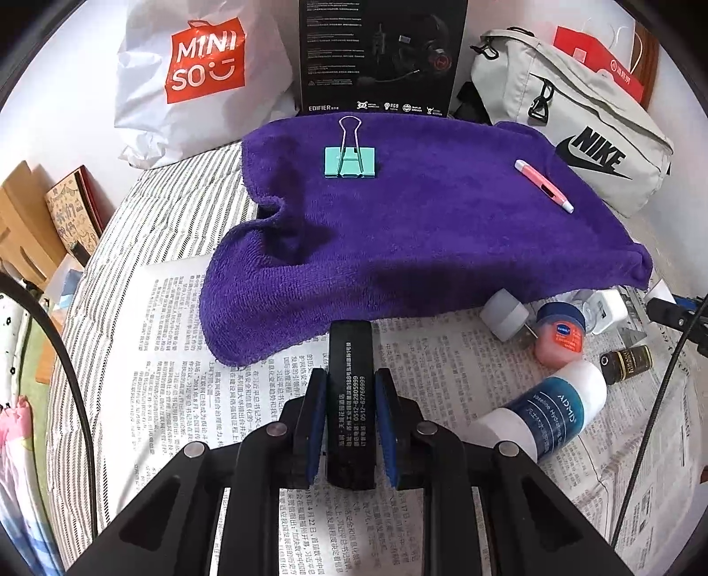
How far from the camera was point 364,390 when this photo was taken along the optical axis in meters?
0.12

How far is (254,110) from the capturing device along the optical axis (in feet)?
0.78

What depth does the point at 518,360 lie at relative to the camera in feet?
0.44

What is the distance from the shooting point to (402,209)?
187 mm

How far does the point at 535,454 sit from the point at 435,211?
171 millimetres

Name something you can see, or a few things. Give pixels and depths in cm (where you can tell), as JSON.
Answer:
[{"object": "white wall", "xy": [67, 67]}, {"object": "purple towel", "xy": [421, 231], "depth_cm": 17.5}]

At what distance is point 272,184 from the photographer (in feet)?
0.51

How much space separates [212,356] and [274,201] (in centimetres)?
8.7

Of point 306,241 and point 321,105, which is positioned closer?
point 306,241

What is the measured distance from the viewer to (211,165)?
9.50 inches

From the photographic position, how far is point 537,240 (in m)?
0.18

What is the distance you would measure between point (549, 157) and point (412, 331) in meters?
0.31

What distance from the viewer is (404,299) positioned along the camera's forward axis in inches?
5.23

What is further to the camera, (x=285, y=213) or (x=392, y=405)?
(x=285, y=213)

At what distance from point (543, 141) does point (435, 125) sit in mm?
156

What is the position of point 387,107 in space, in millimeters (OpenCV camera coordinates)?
(51, -277, 300)

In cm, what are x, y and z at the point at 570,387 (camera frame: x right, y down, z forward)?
(10.1, 3.7, 9.0)

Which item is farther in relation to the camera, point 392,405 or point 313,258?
point 313,258
